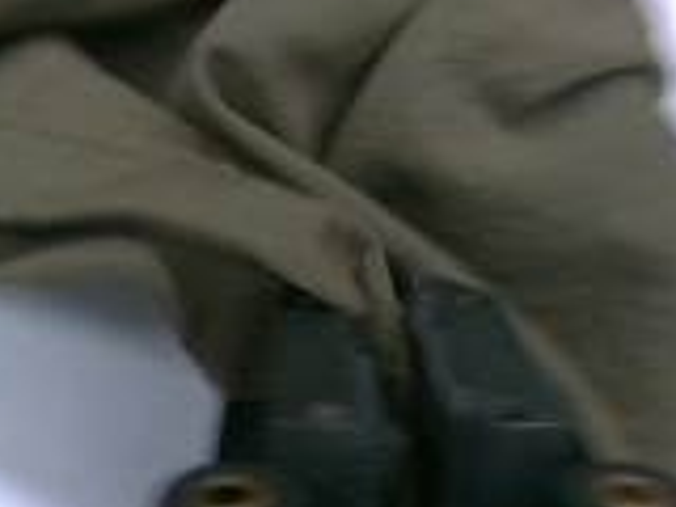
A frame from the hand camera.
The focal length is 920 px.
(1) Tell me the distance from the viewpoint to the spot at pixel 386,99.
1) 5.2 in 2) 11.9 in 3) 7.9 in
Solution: 1
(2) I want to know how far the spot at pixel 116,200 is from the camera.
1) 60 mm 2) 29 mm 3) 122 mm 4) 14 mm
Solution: 3
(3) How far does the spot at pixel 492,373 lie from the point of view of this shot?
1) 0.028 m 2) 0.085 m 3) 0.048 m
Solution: 2
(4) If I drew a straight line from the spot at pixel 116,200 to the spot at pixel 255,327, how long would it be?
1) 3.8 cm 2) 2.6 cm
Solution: 2
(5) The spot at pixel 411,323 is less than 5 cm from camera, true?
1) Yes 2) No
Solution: 2
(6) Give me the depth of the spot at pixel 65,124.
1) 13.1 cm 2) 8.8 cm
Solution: 1
